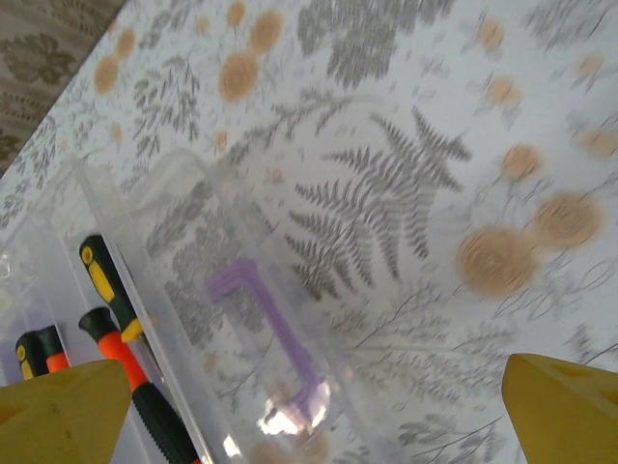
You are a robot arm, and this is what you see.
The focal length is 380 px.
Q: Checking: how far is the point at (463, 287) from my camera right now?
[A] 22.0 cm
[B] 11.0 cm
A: A
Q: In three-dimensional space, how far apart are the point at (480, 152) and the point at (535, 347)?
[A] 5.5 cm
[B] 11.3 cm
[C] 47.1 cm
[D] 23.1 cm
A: B
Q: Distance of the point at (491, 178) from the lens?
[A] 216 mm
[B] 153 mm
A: A
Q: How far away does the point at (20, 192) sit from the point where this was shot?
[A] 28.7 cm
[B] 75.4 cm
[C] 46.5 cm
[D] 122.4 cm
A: C
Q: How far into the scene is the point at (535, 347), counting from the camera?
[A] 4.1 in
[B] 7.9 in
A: B
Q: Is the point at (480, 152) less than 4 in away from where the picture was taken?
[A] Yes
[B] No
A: B
